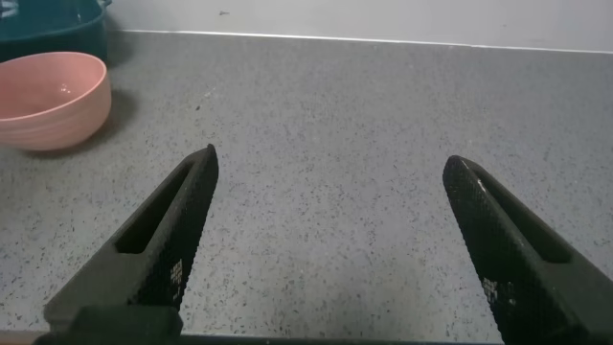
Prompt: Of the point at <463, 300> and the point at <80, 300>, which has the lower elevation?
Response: The point at <463, 300>

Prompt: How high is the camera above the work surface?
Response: 10.1 inches

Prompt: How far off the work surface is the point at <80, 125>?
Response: 1.5 inches

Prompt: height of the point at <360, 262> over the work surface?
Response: 0.0 inches

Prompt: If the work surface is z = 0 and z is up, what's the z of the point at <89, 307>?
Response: 7.6 inches

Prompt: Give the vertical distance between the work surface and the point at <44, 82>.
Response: 1.8 inches

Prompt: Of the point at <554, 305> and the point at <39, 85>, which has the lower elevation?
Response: The point at <39, 85>

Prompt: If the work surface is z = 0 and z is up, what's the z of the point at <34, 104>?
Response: 1.1 inches

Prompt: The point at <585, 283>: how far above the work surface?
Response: 7.5 inches

